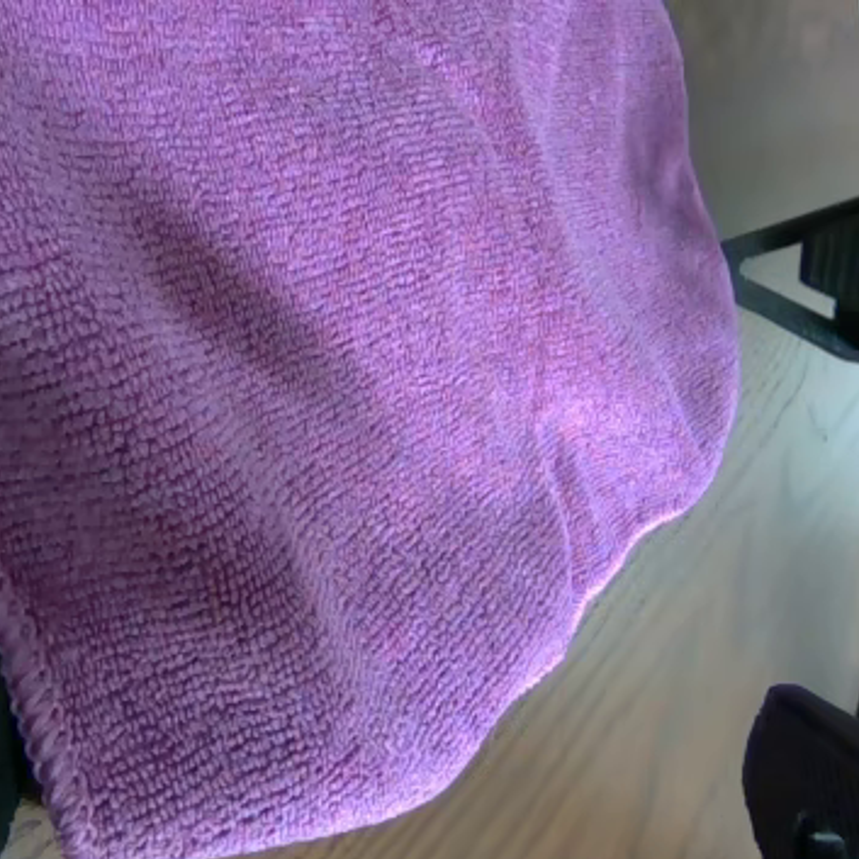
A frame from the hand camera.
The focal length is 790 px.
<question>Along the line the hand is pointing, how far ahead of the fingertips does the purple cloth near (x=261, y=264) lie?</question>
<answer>2.3 inches</answer>
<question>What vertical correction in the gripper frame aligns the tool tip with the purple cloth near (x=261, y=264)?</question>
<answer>1.6 inches up</answer>
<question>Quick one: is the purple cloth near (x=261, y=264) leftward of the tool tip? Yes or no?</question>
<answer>yes</answer>
